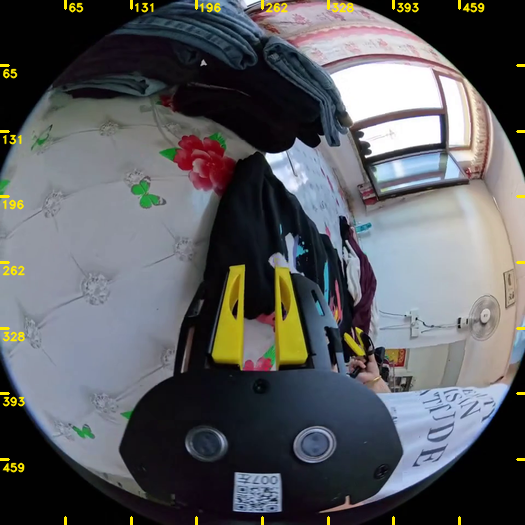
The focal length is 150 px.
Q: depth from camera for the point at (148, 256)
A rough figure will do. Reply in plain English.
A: As far as I can tell, the point at (148, 256) is 181 millimeters from the camera.
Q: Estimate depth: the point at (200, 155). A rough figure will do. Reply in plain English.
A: The range from the camera to the point at (200, 155) is 265 millimeters.
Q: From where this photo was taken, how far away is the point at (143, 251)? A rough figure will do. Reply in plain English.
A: The point at (143, 251) is at a depth of 178 millimeters.
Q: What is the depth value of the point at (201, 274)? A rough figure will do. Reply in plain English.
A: The range from the camera to the point at (201, 274) is 243 millimeters.
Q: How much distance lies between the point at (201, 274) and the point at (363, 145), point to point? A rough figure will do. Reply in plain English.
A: The segment joining the point at (201, 274) and the point at (363, 145) has a length of 2827 millimeters.
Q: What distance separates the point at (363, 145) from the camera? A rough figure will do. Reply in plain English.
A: The range from the camera to the point at (363, 145) is 1614 millimeters.
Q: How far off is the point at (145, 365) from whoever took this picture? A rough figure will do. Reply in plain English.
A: Along the camera's viewing axis, the point at (145, 365) is 148 millimeters out.
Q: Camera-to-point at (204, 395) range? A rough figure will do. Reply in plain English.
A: Measured from the camera, the point at (204, 395) is 41 millimeters away.
